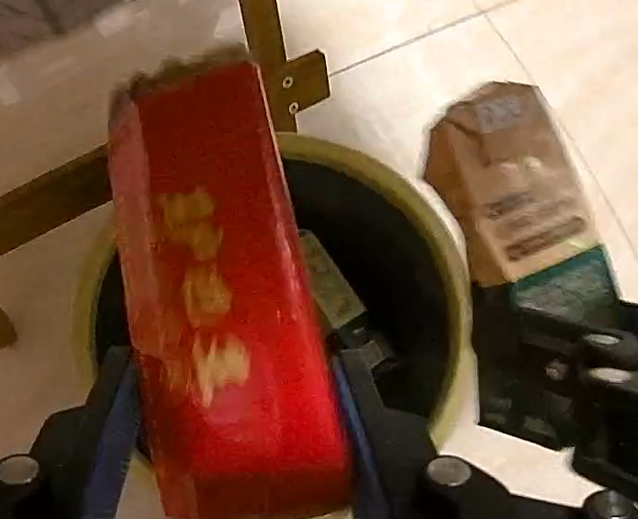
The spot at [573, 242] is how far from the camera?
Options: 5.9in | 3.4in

5.9in

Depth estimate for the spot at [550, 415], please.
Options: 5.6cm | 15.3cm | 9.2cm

15.3cm

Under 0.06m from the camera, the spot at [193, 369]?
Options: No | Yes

No

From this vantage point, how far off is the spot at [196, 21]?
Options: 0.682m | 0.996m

0.682m

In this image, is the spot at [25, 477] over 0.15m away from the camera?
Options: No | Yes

No

